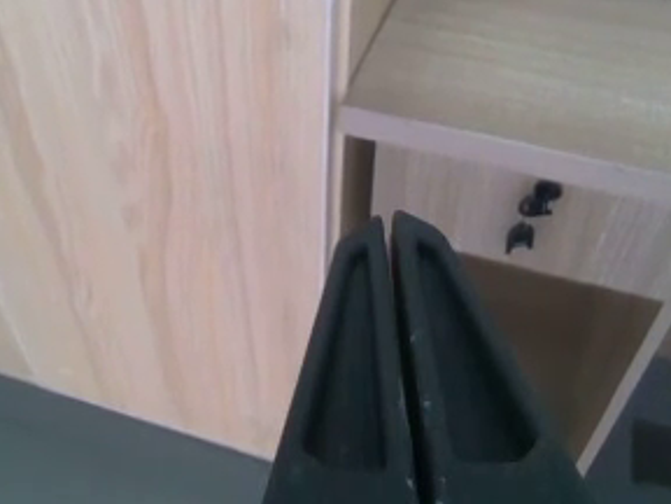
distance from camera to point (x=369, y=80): 59.0cm
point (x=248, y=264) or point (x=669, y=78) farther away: point (x=248, y=264)
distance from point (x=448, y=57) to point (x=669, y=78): 17.2cm
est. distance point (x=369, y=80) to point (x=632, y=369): 36.8cm
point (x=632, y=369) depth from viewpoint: 71.0cm
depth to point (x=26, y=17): 58.1cm
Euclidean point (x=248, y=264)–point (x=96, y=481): 49.5cm
